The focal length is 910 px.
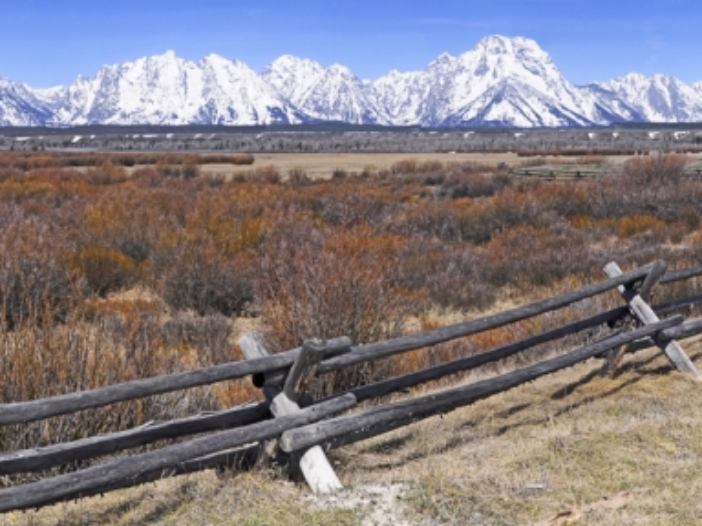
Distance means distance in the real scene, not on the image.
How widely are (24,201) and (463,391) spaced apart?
72.3 feet

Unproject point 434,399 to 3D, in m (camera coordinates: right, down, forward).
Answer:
(0.58, 0.94, 6.25)

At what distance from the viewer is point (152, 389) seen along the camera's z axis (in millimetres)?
4905

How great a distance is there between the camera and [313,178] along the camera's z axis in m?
46.4

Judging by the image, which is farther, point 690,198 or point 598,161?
point 598,161

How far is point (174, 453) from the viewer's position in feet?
16.2

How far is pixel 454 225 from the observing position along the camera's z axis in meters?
23.9

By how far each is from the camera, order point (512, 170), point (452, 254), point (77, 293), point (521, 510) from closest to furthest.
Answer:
point (521, 510) < point (77, 293) < point (452, 254) < point (512, 170)

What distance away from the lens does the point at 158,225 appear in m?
19.0

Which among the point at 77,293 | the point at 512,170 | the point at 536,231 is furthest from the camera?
the point at 512,170

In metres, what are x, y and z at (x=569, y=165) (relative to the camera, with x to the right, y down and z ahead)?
(13.71, -6.14, 56.25)

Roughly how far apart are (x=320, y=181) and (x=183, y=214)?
18158 mm

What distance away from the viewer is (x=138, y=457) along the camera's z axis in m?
4.81

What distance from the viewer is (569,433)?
638 cm

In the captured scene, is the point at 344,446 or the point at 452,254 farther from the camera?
the point at 452,254

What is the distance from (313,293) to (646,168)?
2795cm

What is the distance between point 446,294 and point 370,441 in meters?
8.62

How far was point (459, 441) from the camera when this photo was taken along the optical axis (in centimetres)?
653

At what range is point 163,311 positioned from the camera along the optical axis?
14.0 meters

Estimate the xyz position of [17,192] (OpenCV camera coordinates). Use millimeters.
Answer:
(-10524, -2224, 29069)

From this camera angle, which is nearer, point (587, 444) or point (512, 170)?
point (587, 444)

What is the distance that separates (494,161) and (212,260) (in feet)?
185

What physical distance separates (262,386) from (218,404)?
2.50 m
